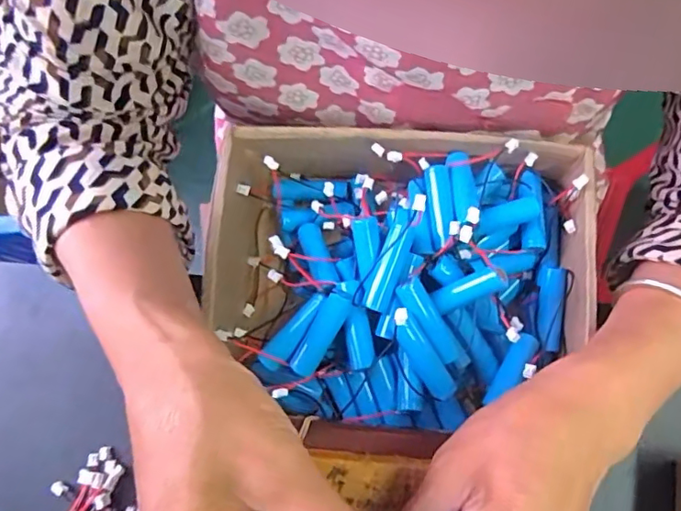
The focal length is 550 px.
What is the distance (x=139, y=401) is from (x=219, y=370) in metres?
0.027

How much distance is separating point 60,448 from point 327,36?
287mm

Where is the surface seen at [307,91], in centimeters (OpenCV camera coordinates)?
(-1.7, -9.3, 31.6)

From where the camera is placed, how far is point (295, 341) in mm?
297

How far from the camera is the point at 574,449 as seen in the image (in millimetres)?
201

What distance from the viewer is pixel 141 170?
0.969ft

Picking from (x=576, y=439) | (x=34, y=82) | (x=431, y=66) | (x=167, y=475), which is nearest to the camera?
(x=167, y=475)

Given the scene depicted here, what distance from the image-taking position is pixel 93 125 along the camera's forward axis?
0.990 ft

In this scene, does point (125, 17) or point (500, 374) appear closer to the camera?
point (125, 17)

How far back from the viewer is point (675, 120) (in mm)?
296

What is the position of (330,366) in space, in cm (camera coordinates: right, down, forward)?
(-0.4, 6.2, 30.9)

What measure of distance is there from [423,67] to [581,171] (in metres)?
0.112

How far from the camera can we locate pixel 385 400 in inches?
11.62

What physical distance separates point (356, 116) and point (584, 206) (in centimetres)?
14.3

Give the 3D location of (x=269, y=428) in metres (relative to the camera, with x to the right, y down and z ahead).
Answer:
(-0.023, 0.058, 0.186)

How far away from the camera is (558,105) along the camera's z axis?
0.948ft

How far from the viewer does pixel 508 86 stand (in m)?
0.273

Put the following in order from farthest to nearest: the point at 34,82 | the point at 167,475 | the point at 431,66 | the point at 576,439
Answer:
the point at 34,82, the point at 431,66, the point at 576,439, the point at 167,475

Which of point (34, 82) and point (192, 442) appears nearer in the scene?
point (192, 442)

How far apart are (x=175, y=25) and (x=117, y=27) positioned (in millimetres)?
37

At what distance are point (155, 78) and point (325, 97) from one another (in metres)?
0.092

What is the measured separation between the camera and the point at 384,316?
0.960 ft

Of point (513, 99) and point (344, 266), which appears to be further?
point (344, 266)
